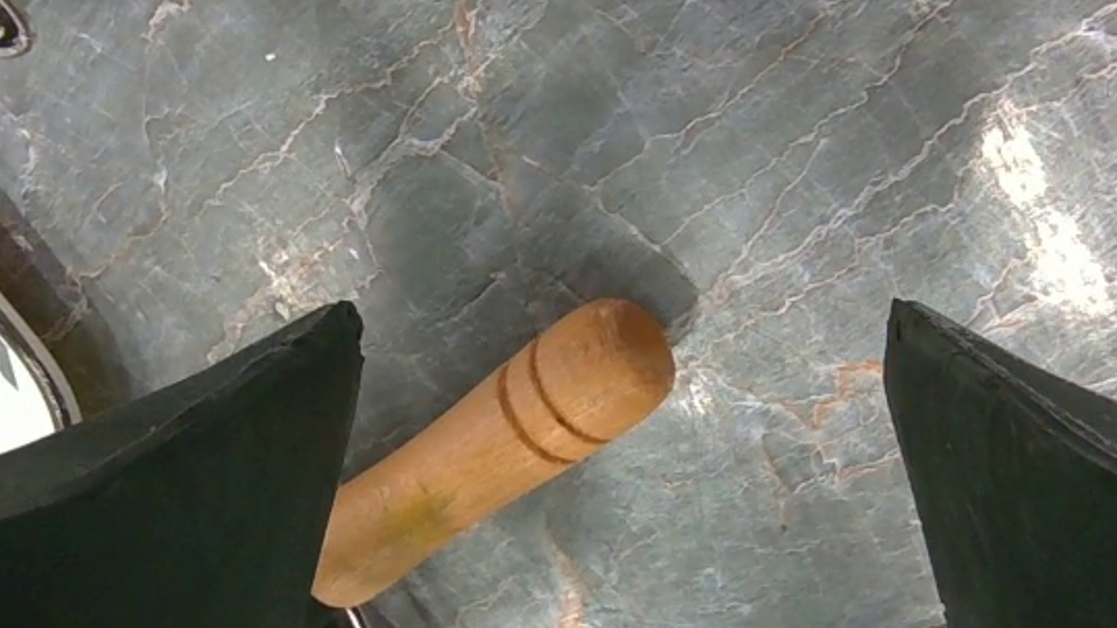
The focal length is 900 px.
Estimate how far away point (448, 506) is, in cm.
21.0
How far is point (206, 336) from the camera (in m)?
0.24
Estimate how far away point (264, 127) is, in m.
0.21
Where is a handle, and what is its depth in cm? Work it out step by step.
Pixel: (585, 380)
Opposite edges: (452, 407), (513, 498)
Apparent span = √((513 − 452)² + (498 − 407)²) = 110 px
Real span ≈ 2.5 cm
Depth = focal length × real span / apparent span = 900 × 2.5 / 110 = 20.5 cm
